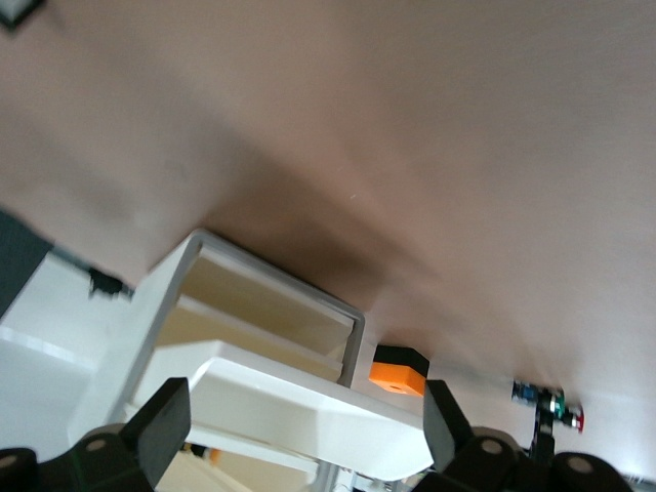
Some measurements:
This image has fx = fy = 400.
Tell me the distance between the camera and the drawer seen at (308, 410). Give it in mm.
Answer: 518
Estimate depth: the surface at (603, 213). Give it in mm.
Answer: 274
Determine the additional camera distance of the surface at (583, 398) over the surface at (173, 150). Give it in mm.
Answer: 285
Am I right that the surface at (165, 177) is closer to the camera than the surface at (574, 192), or not? (Y/N)
Answer: N
What distance is the surface at (614, 396) from the camera at? Give it in mm.
Answer: 593
What depth does the camera see the surface at (390, 104) at? Give it in mm.
Answer: 247
Length of the straight line joining the drawer seen at (308, 410) and the surface at (173, 150)? Give it in mm.
Answer: 358
